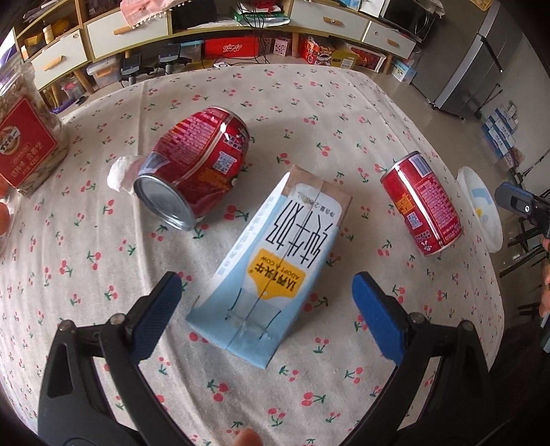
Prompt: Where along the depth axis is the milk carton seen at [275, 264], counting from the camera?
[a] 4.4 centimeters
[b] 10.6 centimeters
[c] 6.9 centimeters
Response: b

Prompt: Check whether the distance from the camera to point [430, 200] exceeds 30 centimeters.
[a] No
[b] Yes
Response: a

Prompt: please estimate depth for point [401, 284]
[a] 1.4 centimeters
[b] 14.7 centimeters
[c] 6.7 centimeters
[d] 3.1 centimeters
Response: b

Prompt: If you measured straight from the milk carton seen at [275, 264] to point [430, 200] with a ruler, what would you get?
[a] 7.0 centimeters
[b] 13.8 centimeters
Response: b

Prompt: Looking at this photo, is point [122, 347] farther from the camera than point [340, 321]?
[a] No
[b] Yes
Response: a

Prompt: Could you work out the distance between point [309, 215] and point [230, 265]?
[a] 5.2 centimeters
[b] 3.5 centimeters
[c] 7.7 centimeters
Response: a

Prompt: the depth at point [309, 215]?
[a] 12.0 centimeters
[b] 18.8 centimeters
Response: a

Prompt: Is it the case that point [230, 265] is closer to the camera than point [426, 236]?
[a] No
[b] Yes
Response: b

